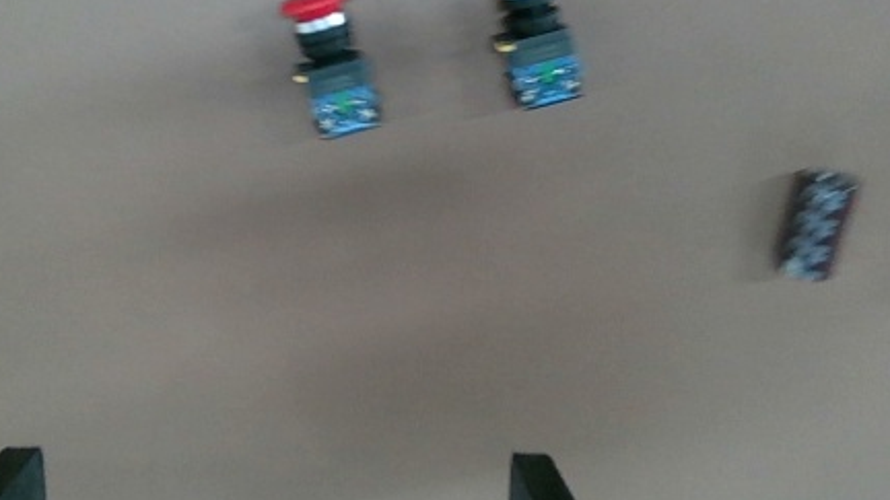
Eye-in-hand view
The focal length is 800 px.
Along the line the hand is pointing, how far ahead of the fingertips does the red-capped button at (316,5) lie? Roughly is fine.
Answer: Something like 0.27 m.
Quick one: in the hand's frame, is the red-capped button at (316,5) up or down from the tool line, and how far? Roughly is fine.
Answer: The gripper should go 0.12 m up.
